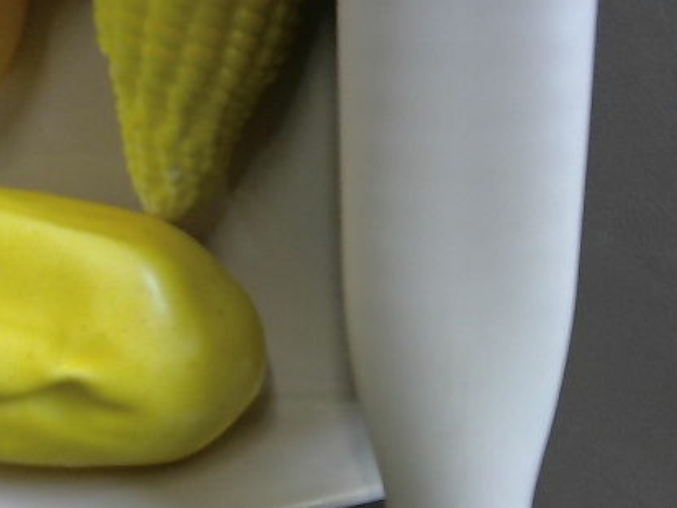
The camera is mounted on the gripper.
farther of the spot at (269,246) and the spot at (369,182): The spot at (269,246).
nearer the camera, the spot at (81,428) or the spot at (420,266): The spot at (420,266).
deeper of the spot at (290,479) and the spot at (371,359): The spot at (290,479).
